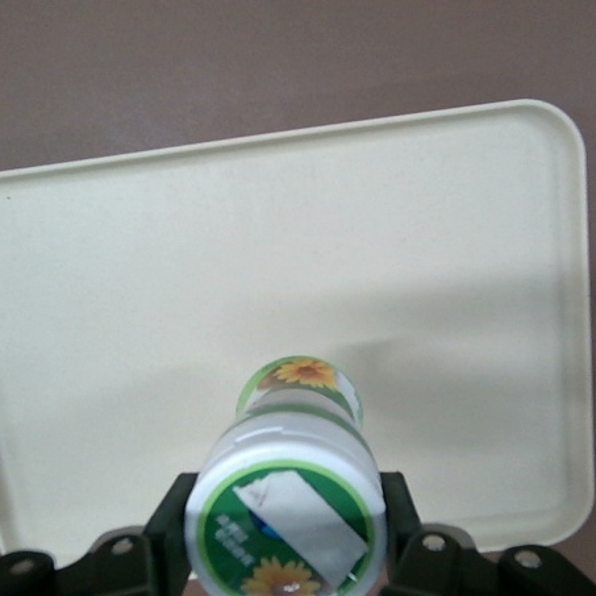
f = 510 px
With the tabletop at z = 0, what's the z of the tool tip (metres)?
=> 0.159 m.
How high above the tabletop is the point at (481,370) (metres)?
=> 0.000 m.
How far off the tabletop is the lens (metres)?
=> 0.301 m.
